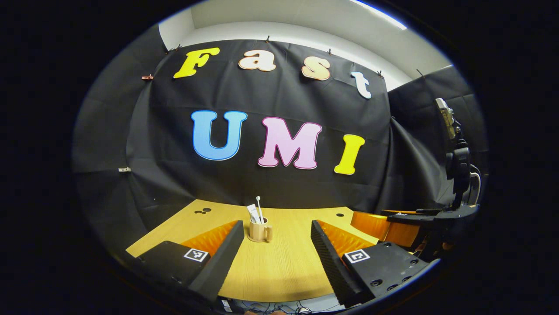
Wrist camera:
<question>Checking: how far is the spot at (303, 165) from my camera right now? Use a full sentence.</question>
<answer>From the lens, the spot at (303, 165) is about 840 millimeters away.</answer>
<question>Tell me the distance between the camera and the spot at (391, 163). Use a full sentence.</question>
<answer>The spot at (391, 163) has a depth from the camera of 830 millimeters.</answer>
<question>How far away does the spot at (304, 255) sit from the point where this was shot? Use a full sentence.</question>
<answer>The range from the camera to the spot at (304, 255) is 398 millimeters.</answer>
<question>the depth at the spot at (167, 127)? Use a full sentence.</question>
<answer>The camera is separated from the spot at (167, 127) by 650 millimeters.</answer>
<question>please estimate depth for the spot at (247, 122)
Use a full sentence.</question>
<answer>From the lens, the spot at (247, 122) is about 753 millimeters away.</answer>
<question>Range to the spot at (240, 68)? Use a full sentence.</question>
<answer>The spot at (240, 68) has a depth from the camera of 687 millimeters.</answer>
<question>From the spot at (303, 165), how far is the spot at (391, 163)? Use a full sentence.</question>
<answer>Taking depth into account, the spot at (303, 165) and the spot at (391, 163) are 732 millimeters apart.</answer>
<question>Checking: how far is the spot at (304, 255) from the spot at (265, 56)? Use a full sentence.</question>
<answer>Measured in 3D, the distance from the spot at (304, 255) to the spot at (265, 56) is 1249 millimeters.</answer>
